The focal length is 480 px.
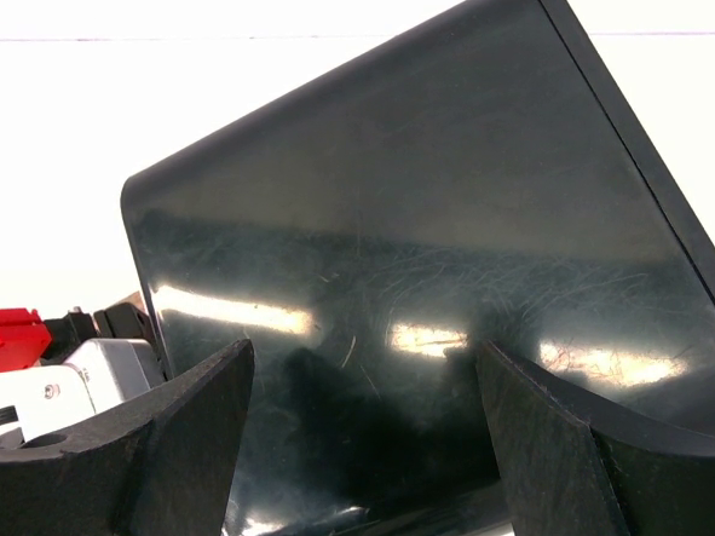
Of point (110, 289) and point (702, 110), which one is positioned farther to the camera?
point (110, 289)

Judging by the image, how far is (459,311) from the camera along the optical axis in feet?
0.483

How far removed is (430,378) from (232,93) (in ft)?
1.140

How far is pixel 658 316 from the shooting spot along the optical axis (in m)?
0.132

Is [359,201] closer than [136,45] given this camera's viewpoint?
Yes

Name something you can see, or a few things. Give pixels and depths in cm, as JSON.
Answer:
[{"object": "glossy black wall", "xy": [438, 228], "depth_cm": 15.4}]

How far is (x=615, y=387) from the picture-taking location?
13.0cm

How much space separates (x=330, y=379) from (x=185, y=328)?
0.186 feet

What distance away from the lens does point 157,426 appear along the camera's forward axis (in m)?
0.083

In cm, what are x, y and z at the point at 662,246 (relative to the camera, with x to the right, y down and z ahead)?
(8.9, -0.6, 13.5)

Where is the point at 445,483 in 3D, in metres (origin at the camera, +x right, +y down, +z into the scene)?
(0.027, 0.065, 0.141)

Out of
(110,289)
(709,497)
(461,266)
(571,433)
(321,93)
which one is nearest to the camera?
(709,497)

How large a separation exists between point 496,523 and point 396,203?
4.17 inches

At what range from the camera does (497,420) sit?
128mm

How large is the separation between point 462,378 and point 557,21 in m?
0.121

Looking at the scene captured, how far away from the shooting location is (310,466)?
0.152m

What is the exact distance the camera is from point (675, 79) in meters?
0.324

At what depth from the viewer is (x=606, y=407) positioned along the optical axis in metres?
0.089
